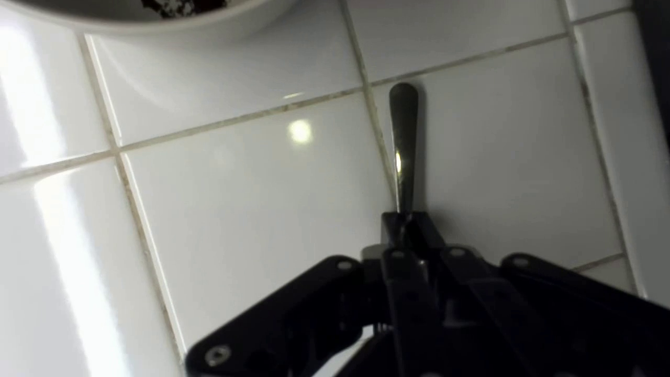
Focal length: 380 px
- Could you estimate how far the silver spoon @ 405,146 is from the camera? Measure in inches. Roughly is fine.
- roughly 7 inches
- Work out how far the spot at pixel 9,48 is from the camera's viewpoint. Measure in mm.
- roughly 160 millimeters
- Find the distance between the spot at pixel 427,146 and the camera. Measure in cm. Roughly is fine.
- roughly 17 centimeters
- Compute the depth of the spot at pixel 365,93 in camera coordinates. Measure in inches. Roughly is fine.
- roughly 7 inches
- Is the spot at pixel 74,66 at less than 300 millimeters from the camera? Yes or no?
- yes
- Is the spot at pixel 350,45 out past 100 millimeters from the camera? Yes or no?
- yes
